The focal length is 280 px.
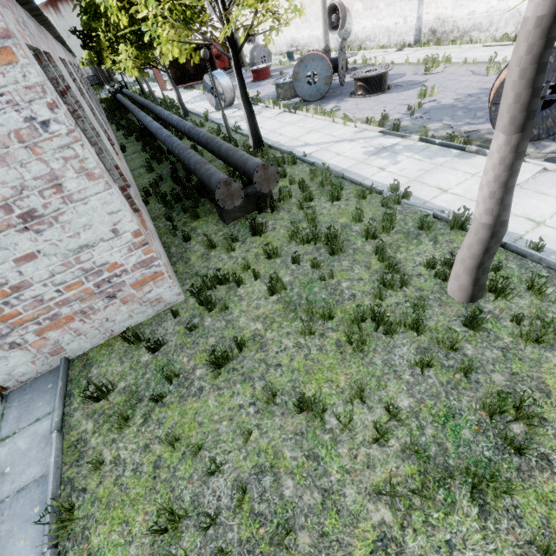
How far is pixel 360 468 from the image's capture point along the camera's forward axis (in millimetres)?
3191

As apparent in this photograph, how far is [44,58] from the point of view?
480cm

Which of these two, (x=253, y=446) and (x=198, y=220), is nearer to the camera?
(x=253, y=446)

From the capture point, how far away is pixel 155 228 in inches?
333

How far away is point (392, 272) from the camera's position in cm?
517

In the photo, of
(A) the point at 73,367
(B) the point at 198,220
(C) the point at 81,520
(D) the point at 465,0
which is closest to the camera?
(C) the point at 81,520

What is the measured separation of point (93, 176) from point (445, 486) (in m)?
5.83

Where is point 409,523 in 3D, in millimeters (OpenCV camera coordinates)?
(1322, 2466, 2793)

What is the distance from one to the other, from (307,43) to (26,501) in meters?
37.5

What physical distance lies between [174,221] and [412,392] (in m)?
7.59

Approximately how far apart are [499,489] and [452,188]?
6.19 metres

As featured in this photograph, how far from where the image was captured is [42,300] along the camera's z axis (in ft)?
14.9

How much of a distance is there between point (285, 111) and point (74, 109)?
11.9 m

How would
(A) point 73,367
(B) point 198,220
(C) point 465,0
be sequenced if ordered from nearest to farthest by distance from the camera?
(A) point 73,367 < (B) point 198,220 < (C) point 465,0

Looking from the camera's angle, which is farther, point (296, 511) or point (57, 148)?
point (57, 148)

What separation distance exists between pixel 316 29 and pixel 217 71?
1658cm

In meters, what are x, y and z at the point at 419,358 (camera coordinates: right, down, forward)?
(1.90, 1.08, 3.75)

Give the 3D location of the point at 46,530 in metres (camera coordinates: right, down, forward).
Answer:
(-2.73, 2.98, 3.28)

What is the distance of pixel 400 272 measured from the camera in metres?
5.11

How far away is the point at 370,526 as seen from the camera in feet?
9.30

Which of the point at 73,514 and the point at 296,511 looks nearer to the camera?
the point at 296,511

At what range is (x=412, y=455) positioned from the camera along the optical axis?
3.18m

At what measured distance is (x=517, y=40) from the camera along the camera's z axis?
8.20 feet
